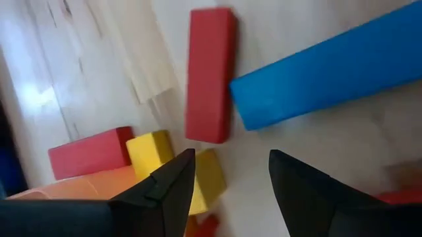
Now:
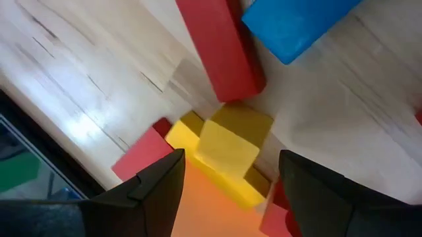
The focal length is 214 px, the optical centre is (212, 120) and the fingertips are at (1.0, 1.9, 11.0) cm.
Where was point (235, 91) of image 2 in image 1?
[201, 134]
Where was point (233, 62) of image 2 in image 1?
[210, 111]
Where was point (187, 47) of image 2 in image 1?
[179, 81]
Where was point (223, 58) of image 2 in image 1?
[204, 103]
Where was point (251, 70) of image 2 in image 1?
[221, 123]
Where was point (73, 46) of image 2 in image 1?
[81, 27]
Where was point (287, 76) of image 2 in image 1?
[244, 140]
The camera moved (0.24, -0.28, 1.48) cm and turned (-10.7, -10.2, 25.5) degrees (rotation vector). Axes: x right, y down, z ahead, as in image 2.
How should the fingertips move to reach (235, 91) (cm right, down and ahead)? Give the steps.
Match in image 1: (201, 134)
Lens distortion: small
With the camera's turn undone = (201, 134) rotated by (10.7, 10.2, -25.5) degrees = (236, 90)
Disparity in x = 236 - 235 = 1 px, too small to triangulate
Estimated depth: about 10.9 cm
Right of the camera = (x - centre x) * depth / focal length = (235 - 212) * 10.9 / 214 = 1.2 cm
Down from the camera = (y - centre y) * depth / focal length = (91 - 120) * 10.9 / 214 = -1.5 cm
From the fingertips = (right, down, depth) - fingertips = (1.2, -1.5, 10.9) - (1.0, 1.9, 11.0) = (0.2, -3.4, -0.1) cm
Would the fingertips close on that exact spot? no
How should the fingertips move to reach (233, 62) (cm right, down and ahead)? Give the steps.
Match in image 1: (210, 111)
Lens distortion: small
With the camera's turn undone = (210, 111) rotated by (10.7, 10.2, -25.5) degrees = (235, 64)
Disparity in x = 235 - 233 = 2 px, too small to triangulate
Estimated depth: about 10.2 cm
Right of the camera = (x - centre x) * depth / focal length = (233 - 212) * 10.2 / 214 = 1.0 cm
Down from the camera = (y - centre y) * depth / focal length = (62 - 120) * 10.2 / 214 = -2.8 cm
From the fingertips = (right, down, depth) - fingertips = (1.0, -2.8, 10.2) - (1.0, 1.9, 11.0) = (0.0, -4.7, -0.8) cm
Would the fingertips close on that exact spot? no
